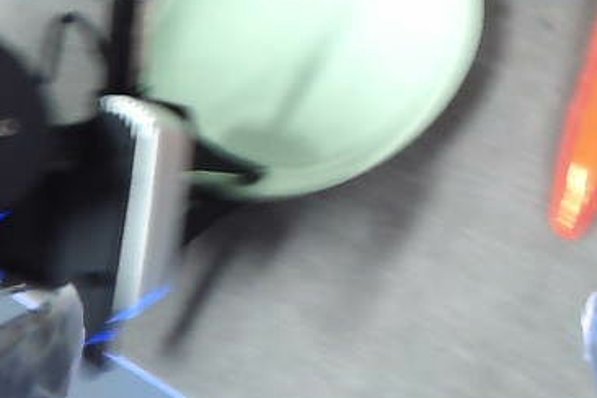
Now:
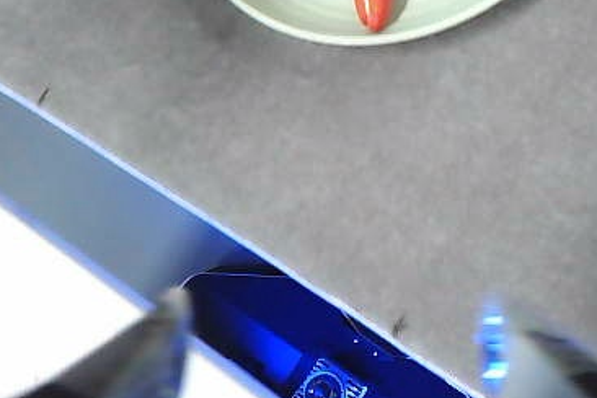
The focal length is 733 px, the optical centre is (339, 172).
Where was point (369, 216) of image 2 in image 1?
[294, 367]
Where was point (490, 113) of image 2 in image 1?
[395, 264]
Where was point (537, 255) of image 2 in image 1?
[443, 393]
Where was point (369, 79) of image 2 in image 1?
[293, 241]
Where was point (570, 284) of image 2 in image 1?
out of view
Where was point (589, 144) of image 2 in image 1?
[481, 285]
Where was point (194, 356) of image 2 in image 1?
out of view
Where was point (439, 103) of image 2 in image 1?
[352, 258]
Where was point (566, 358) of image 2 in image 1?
on the gripper
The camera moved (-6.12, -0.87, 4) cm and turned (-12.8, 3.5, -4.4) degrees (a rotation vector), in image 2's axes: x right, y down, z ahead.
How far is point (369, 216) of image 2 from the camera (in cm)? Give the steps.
Same point in image 1: (294, 367)
Lens distortion: small
Without the rotation = (294, 367) rotated by (12.8, -3.5, 4.4) degrees = (243, 194)
Disparity in x = 243 - 369 = -126 px
Pixels from centre = 243 - 339 = -96 px
Depth = (focal length * move right - pixels from centre * move ahead) / disparity = (733 * (-6.12) - (-96) * 4) / (-126) = (-4485.96 - (-384)) / (-126) = -4101.96 / (-126) = 32.6 cm
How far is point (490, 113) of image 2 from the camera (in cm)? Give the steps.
Same point in image 1: (395, 264)
Lens distortion: small
Without the rotation = (395, 264) rotated by (12.8, -3.5, 4.4) degrees = (349, 102)
Disparity in x = 349 - 490 = -141 px
Pixels from centre = 349 - 339 = 10 px
Depth = (focal length * move right - pixels from centre * move ahead) / disparity = (733 * (-6.12) - 10 * 4) / (-141) = (-4485.96 - 40) / (-141) = -4525.96 / (-141) = 32.1 cm
